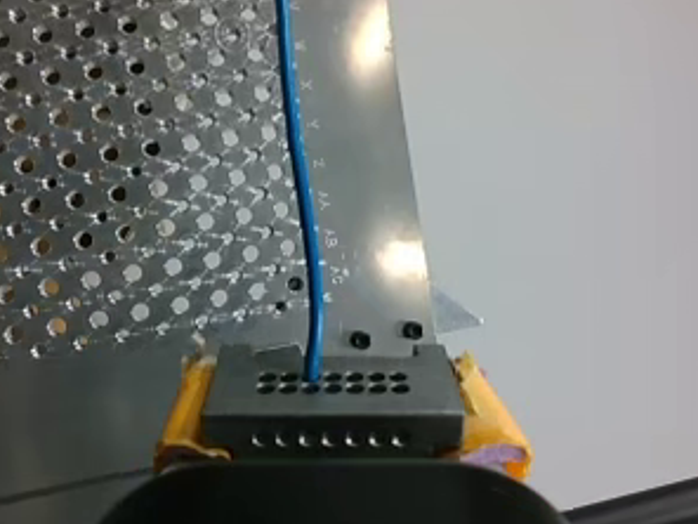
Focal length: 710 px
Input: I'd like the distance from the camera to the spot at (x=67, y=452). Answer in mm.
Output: 344
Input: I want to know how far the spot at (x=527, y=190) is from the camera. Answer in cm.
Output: 42.7
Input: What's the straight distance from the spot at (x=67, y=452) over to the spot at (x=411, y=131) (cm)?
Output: 25.1
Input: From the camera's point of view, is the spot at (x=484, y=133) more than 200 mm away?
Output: Yes
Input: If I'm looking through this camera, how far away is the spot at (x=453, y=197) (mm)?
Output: 417
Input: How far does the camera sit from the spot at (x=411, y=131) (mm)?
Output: 408
